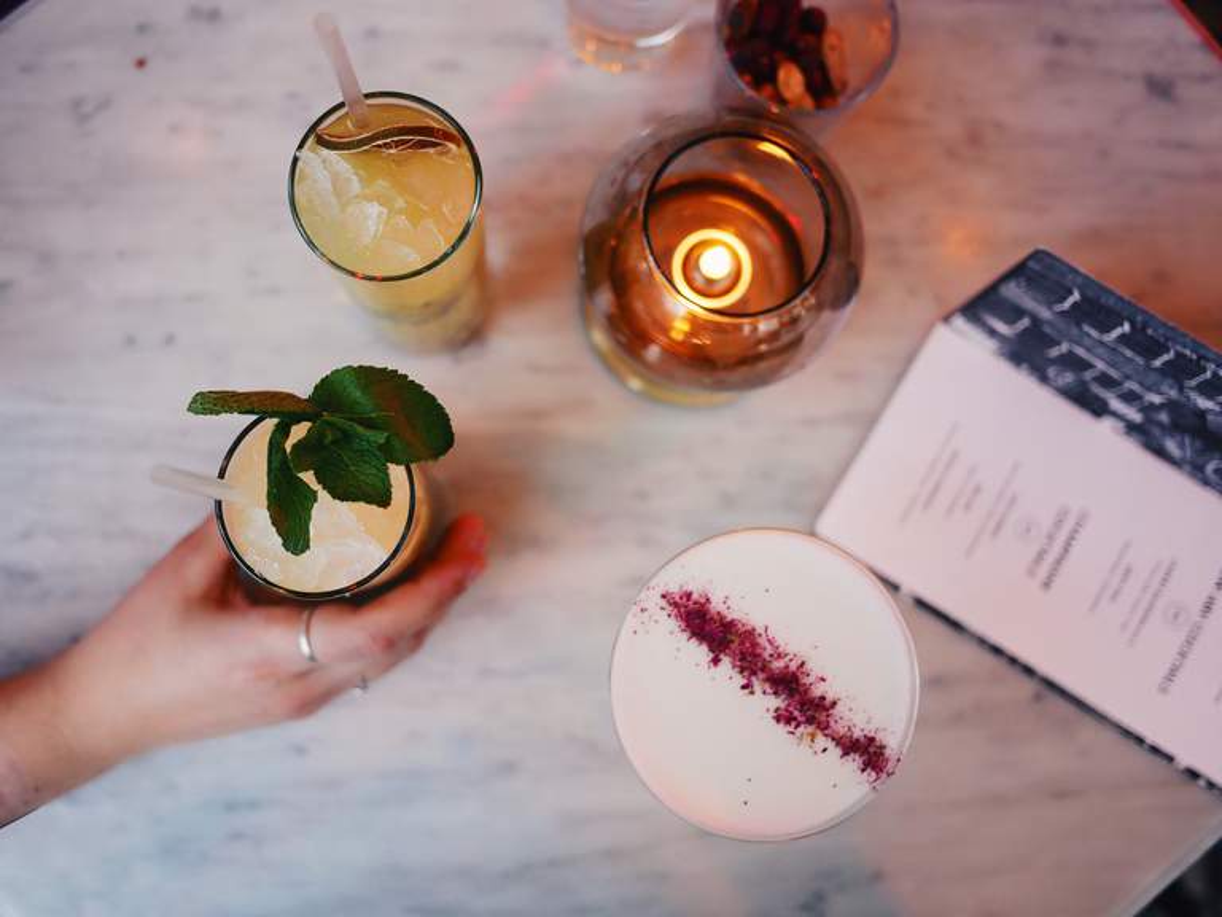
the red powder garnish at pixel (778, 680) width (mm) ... 15
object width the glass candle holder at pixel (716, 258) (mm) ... 112
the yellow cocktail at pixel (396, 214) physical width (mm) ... 62
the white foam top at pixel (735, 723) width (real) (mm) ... 95
